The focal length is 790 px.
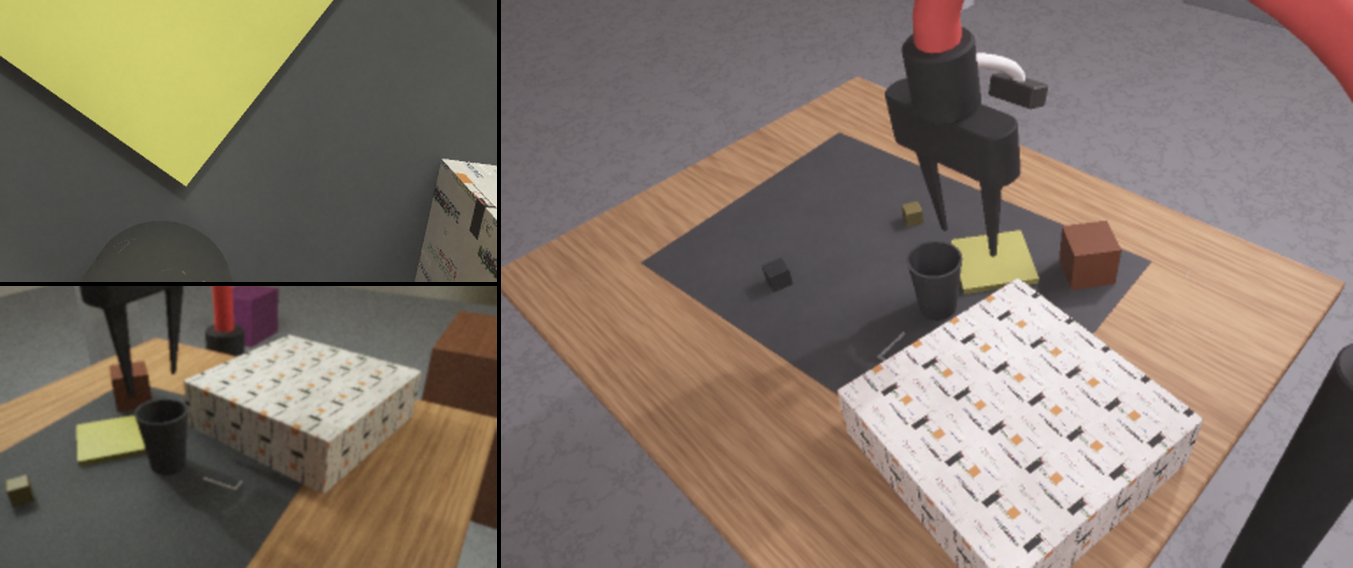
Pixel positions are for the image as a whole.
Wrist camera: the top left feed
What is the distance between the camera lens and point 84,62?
0.231 metres

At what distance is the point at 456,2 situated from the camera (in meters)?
0.239

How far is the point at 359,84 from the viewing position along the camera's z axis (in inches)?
9.66

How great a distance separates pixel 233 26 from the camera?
0.230 meters

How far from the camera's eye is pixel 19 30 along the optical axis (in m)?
0.228

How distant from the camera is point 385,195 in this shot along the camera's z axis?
256 millimetres
